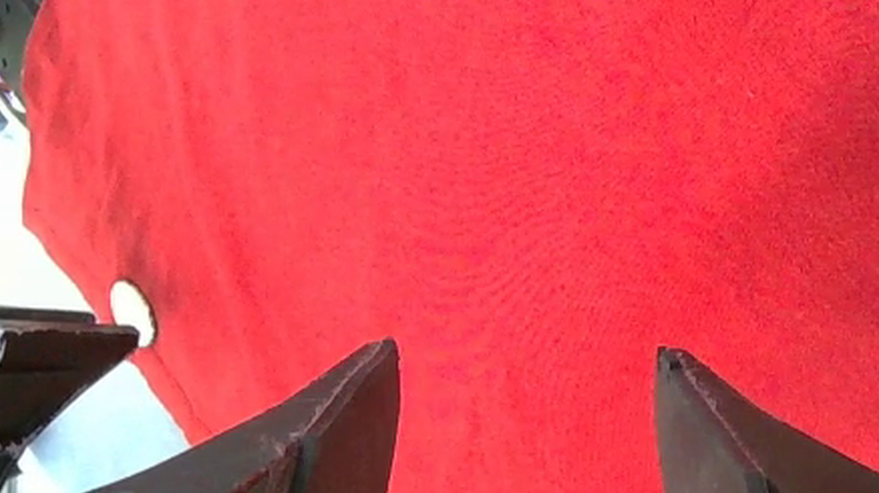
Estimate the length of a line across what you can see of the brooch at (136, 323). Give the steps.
Real size ≈ 4.4 cm
Opposite edges: (116, 282), (148, 347)
Size in the image = √((148 - 116)² + (347 - 282)²) = 72 px
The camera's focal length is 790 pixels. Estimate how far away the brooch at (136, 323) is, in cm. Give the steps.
Depth = focal length · real size / size in the image = 790 · 4.4 / 72 = 48.3 cm
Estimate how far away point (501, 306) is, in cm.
29.6
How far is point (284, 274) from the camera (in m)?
0.376
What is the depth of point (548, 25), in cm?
24.7
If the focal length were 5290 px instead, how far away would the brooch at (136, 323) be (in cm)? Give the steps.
Depth = focal length · real size / size in the image = 5290 · 4.4 / 72 = 323.3 cm
